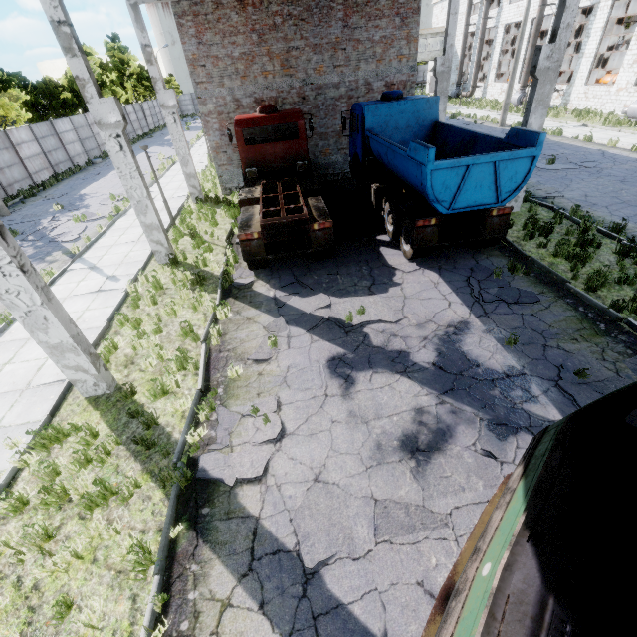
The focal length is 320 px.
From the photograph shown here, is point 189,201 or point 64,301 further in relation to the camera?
point 189,201

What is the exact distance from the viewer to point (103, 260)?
12141 mm

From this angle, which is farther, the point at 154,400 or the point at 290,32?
the point at 290,32

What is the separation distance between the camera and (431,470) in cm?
477

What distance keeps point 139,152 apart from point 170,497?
124 feet

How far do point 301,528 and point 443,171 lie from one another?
7850 mm

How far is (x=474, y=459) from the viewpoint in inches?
190

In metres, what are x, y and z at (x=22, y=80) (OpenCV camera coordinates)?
(-28.63, -23.05, 30.80)

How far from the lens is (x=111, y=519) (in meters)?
4.70

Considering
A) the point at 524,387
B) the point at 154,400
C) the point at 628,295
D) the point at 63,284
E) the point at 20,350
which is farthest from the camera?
the point at 63,284

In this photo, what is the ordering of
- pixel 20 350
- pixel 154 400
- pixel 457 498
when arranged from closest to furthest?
1. pixel 457 498
2. pixel 154 400
3. pixel 20 350

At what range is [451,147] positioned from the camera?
433 inches

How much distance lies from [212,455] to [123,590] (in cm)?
187

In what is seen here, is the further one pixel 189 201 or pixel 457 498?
pixel 189 201

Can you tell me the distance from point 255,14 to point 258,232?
11.3 meters

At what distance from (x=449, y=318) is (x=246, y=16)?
15.4 m

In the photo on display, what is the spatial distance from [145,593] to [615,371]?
826cm

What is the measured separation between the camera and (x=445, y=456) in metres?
4.89

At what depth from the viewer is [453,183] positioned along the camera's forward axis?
782 cm

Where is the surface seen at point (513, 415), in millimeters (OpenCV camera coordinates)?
(3300, 1646, 5402)

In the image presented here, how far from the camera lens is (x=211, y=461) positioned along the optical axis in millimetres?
5223

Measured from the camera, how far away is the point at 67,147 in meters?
27.5

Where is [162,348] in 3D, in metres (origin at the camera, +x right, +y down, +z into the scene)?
(-3.60, 0.70, 7.36)
